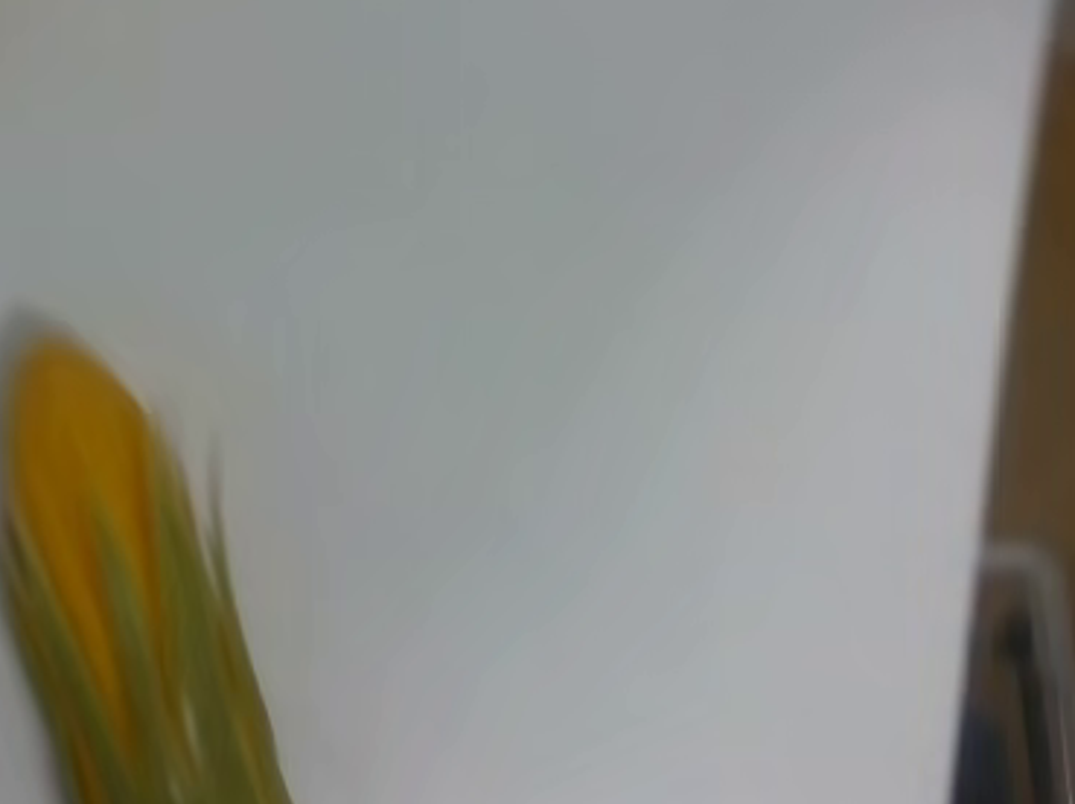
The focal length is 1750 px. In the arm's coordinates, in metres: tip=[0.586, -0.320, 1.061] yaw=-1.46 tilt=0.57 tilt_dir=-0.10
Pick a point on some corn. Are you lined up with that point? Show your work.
Corn: pixel (144, 680)
Going straight down, the gripper lands at: (193, 620)
Offset right in the picture ≈ -0.010 m
Offset up in the picture ≈ -0.013 m
Picture right, in the arm's axes = (cos(yaw), sin(yaw)) = (cos(-1.46), sin(-1.46)) = (0.111, -0.994)
Picture up, in the arm's axes = (-sin(yaw), cos(yaw)) = (0.994, 0.111)
Move = offset right × picture right + offset up × picture up = -0.010 × (0.111, -0.994) + (-0.013) × (0.994, 0.111) = (-0.014, 0.008) m
Target = tip + move = (0.586, -0.320) + (-0.014, 0.008) = (0.572, -0.312) m
Distance to move = √((-0.014)² + 0.008²) = 0.016 m
Lined up (within 0.02 m)? 0.016 < 0.02, so yes
